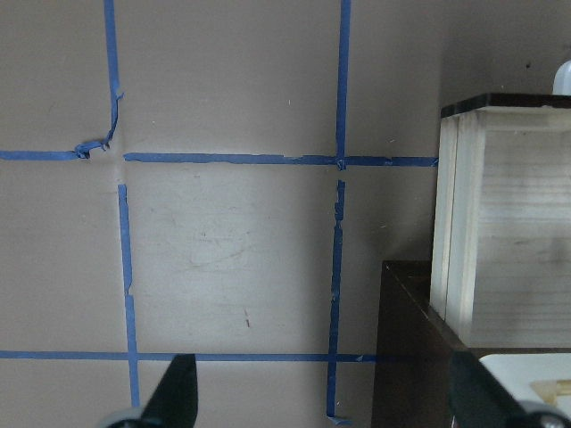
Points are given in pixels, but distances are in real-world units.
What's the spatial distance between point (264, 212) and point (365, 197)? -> 4.5 in
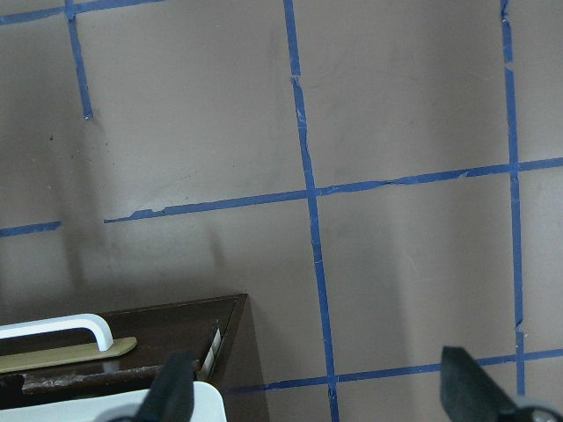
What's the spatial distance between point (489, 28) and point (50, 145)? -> 20.4 in
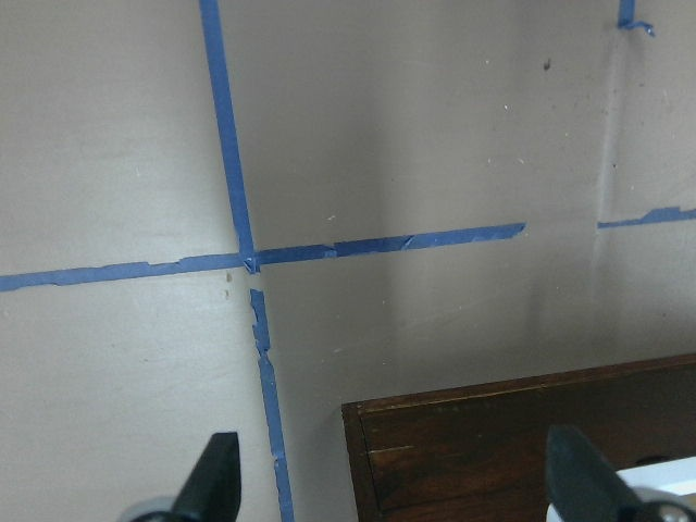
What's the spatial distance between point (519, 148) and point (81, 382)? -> 12.9 in
